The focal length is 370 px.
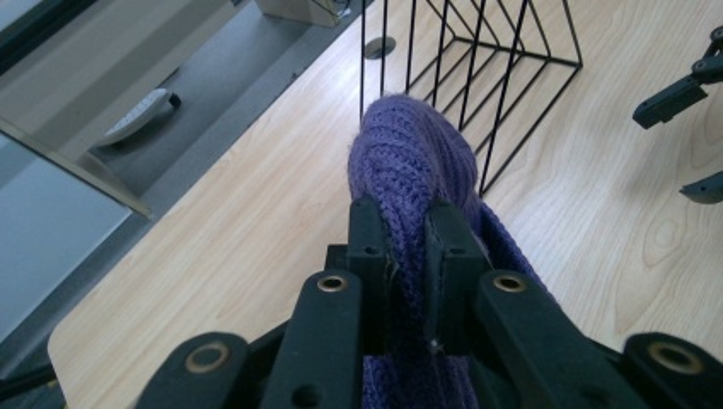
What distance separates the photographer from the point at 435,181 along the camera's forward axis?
0.108 metres

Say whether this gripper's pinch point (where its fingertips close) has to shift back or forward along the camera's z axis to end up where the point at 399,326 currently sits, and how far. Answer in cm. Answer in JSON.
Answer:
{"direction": "back", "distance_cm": 2.3}

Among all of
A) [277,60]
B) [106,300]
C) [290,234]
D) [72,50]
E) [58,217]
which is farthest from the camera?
[277,60]

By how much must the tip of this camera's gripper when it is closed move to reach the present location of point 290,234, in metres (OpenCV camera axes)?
(-0.086, 0.024, 0.283)

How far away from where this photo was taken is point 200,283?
403mm

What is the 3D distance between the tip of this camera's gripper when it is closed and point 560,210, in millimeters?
257

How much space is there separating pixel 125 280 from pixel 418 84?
43.0 centimetres

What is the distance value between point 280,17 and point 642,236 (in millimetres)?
1985

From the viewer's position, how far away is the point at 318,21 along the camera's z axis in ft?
5.649

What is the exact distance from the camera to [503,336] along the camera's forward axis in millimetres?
60

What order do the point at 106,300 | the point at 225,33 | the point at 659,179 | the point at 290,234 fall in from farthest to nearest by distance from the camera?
the point at 225,33, the point at 106,300, the point at 290,234, the point at 659,179

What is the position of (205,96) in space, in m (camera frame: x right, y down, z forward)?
(-0.739, -0.513, 1.740)

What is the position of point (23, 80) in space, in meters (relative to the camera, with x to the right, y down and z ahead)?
(-0.946, -0.346, 1.027)

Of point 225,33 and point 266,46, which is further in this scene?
point 225,33

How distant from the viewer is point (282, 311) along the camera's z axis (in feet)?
1.153

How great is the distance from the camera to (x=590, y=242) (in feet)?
0.964

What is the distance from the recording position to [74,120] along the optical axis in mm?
1153

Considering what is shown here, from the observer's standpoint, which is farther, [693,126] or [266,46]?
[266,46]

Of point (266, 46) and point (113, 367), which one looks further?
point (266, 46)

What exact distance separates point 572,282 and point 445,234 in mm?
251

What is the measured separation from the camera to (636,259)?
0.909ft

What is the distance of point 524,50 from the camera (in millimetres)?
418

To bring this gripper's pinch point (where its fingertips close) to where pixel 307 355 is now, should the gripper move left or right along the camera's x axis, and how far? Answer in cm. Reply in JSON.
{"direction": "left", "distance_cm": 1.8}

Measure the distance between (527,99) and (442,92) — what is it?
9.4 cm

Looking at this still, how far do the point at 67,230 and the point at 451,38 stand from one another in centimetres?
138.3

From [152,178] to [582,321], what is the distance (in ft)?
5.441

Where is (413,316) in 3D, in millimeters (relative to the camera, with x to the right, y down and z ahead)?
(13, 27, 91)
